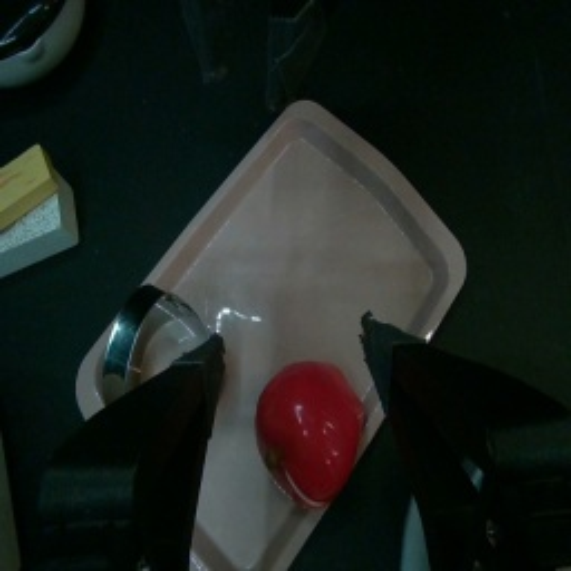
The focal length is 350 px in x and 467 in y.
Say the depth of the surface at x=85, y=525. No need to be exact.
Answer: 3 in.
What's the range from the camera to the surface at x=534, y=447? No need to be exact.
Answer: 3 in.
Let me know whether the surface at x=52, y=534 is farther from the camera than 5 in.
[A] No
[B] Yes
Answer: [A] No
For this image, is the surface at x=128, y=485 less than 7 in away from the camera?
[A] No
[B] Yes
Answer: [B] Yes
Camera-to-surface at x=538, y=456 range?
[A] 4 in
[B] 3 in
[C] 7 in
[D] 2 in
Answer: [B] 3 in
What's the depth to the surface at x=482, y=355?
[A] 13 in
[B] 7 in
Answer: [B] 7 in
If I'm looking through this camera, how far away is the surface at x=507, y=476?
[A] 5 in
[B] 9 in
[C] 2 in
[D] 3 in
Answer: [D] 3 in
